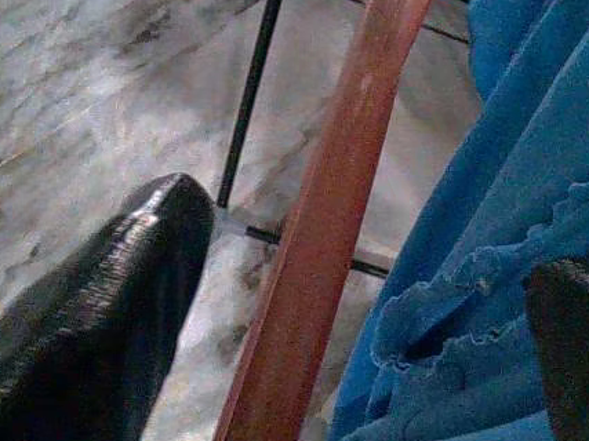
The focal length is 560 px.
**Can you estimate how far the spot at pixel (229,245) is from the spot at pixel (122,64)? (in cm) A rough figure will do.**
About 39 cm, straight-line.

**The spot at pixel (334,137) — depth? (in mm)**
The spot at pixel (334,137) sits about 129 mm away.

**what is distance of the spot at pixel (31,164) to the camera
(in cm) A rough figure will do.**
Looks like 87 cm.

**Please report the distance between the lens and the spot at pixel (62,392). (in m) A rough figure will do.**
Looks like 0.06 m.

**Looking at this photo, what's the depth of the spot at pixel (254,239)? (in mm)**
The camera is 893 mm from the spot at pixel (254,239).

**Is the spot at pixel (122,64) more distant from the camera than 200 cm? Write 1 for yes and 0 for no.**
0

